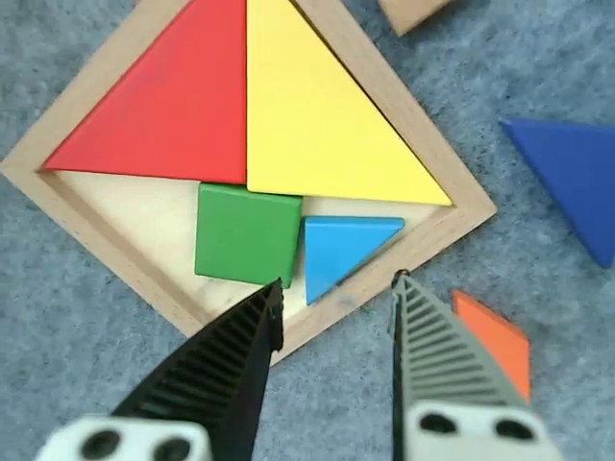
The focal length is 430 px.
To slide the square wooden tray at [101, 208] to the horizontal centre of the photo, which way should it move, right or left?
=> right
Suppose someone exchanges the positions of the dark blue triangle at [571, 156] and the green square; where would the dark blue triangle at [571, 156] sit relative to the green square in the photo, right or left?
=> left
Scanning this photo from top to bottom, which of the green square or the yellow triangle at [321, 141] do you reach last?
=> the green square
If the image were flipped vertically, which would be further left, the red triangle at [169, 120] or the dark blue triangle at [571, 156]?
=> the red triangle
